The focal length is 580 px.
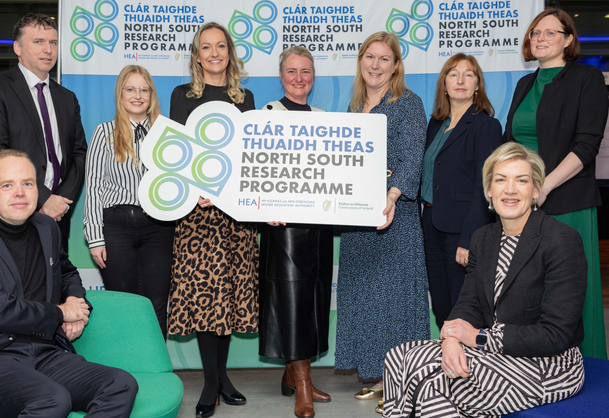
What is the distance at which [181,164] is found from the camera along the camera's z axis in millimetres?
3075

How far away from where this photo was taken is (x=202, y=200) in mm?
3052

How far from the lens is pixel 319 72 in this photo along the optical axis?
3974mm

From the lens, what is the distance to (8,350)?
2102 millimetres

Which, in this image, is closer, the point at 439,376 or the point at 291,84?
the point at 439,376

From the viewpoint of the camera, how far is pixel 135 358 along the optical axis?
2.59 metres

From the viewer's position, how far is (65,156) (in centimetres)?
330

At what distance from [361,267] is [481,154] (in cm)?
89

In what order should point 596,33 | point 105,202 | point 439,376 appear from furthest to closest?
point 596,33, point 105,202, point 439,376

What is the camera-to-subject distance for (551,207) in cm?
308

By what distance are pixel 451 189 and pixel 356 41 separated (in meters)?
1.39

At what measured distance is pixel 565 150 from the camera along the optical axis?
305 centimetres

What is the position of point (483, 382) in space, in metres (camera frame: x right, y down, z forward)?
(0.64, 0.62, 2.08)

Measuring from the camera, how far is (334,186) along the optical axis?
3.10 m

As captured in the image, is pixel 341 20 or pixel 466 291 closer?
pixel 466 291

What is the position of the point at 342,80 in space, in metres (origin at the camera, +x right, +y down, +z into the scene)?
(0.26, -0.88, 3.98)

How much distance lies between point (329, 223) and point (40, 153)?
1632mm

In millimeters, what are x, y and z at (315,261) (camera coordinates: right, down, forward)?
(61, 290, 3216)

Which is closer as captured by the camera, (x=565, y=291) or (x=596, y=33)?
(x=565, y=291)

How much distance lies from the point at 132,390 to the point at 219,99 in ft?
5.68

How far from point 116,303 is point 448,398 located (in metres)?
1.51

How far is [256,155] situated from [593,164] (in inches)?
69.7

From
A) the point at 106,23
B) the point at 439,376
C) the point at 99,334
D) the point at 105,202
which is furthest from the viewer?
the point at 106,23
